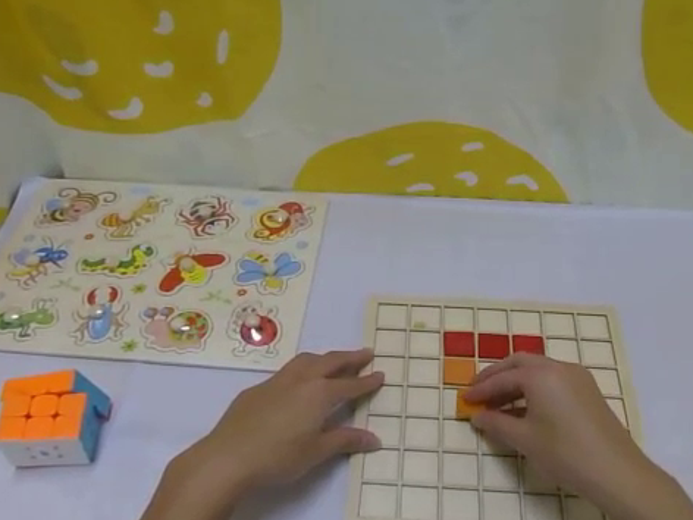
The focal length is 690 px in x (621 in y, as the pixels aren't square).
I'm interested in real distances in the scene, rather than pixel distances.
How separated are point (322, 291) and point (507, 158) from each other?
0.227 m

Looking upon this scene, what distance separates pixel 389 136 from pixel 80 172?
1.121 ft

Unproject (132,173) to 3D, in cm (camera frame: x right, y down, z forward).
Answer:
(-22.4, -10.1, 73.0)

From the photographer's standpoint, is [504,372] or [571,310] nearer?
[504,372]

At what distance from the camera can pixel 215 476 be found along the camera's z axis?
1.394 ft

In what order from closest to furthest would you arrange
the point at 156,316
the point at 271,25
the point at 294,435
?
the point at 294,435, the point at 271,25, the point at 156,316

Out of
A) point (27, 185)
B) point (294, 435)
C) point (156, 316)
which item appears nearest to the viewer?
point (294, 435)

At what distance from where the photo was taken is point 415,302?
0.619 metres

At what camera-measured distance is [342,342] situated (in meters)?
0.595

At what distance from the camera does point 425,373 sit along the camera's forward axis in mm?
570

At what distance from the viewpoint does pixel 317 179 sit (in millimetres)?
707

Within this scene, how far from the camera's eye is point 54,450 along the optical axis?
1.688ft

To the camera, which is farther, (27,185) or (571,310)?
(27,185)

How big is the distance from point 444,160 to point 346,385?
0.886 ft

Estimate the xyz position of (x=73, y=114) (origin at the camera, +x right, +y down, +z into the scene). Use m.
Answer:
(-0.263, -0.156, 0.670)

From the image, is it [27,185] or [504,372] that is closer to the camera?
[504,372]

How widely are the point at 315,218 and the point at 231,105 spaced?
0.145 metres

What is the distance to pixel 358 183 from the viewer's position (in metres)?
0.699

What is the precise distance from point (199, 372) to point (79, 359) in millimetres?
104

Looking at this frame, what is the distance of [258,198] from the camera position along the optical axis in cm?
71.1

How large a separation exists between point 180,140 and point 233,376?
0.268 metres

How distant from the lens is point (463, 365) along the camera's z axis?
572mm

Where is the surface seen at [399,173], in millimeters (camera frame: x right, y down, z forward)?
(54, -96, 682)
